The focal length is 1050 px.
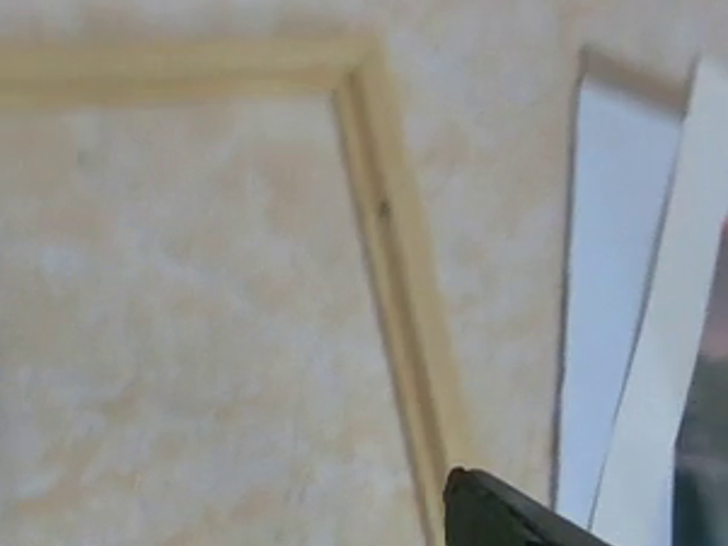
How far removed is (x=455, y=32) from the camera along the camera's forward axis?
509 millimetres

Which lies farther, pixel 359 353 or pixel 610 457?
pixel 610 457

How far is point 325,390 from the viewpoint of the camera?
1.399 feet

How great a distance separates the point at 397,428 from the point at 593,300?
0.429ft

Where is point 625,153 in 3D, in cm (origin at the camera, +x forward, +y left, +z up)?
(55.6, -12.4, 5.7)

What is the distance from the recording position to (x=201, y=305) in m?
0.401

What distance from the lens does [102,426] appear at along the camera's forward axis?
1.203ft

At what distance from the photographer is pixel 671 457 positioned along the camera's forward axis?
20.86 inches

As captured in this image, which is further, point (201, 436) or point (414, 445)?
point (414, 445)

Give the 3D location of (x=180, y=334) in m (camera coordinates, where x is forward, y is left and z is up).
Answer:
(0.393, 0.070, -0.023)

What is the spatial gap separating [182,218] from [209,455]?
0.092 meters

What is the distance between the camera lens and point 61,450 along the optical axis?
0.355 meters

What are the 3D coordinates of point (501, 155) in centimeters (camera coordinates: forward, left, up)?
(51.0, -6.0, 5.3)

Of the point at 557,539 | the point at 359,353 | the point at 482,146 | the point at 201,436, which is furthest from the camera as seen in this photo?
the point at 482,146

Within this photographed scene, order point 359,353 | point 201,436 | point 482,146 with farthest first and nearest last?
point 482,146, point 359,353, point 201,436

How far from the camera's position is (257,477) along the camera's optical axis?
40.0 cm

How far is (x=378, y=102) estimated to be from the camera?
18.29 inches

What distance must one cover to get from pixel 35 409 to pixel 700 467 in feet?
1.101

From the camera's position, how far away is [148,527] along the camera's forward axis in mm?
369

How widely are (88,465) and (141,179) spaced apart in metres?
0.111

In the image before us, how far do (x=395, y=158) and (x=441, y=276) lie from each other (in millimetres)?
56

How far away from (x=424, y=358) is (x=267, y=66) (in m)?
0.139

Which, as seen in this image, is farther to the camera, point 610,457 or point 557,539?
point 610,457
